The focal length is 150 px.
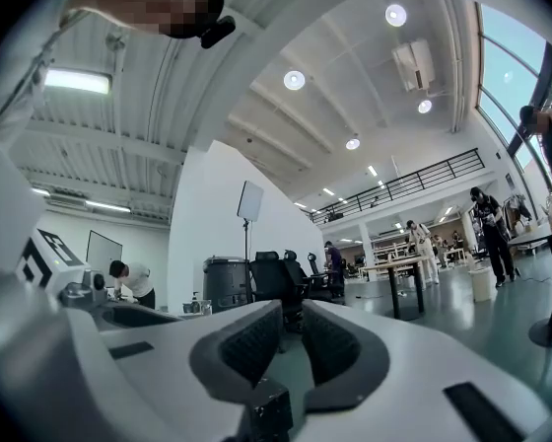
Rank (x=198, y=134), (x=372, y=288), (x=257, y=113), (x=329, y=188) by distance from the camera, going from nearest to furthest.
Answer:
(x=198, y=134) → (x=372, y=288) → (x=257, y=113) → (x=329, y=188)

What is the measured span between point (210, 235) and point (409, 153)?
23.190 feet

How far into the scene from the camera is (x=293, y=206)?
164.90 inches

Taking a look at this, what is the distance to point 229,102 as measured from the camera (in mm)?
1266

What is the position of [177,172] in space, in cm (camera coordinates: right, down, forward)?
(-185.6, -92.3, 251.9)

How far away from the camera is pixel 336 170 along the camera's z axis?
670.3 cm

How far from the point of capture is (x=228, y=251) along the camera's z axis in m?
2.225

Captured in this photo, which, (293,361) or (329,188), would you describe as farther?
(329,188)

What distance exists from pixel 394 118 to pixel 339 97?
8.093ft

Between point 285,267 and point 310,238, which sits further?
point 310,238

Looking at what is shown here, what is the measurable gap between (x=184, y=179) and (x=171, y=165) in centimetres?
115.9

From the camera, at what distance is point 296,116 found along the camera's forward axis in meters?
4.943

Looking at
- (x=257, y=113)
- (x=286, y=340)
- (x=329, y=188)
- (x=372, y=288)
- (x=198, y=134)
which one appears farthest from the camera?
(x=329, y=188)

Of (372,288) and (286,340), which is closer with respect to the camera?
(286,340)

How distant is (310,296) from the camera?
1.727 metres

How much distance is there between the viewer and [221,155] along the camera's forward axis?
2.949 metres

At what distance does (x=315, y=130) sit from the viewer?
18.306 feet

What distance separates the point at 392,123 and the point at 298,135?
4050mm

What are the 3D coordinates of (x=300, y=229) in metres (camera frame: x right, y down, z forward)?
(0.651, 0.225, 3.964)

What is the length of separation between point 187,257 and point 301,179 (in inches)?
304.36

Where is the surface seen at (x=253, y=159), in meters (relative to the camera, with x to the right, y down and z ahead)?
(-1.099, -2.975, 6.942)

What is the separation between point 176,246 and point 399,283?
4971mm

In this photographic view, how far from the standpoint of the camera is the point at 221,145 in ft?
10.050
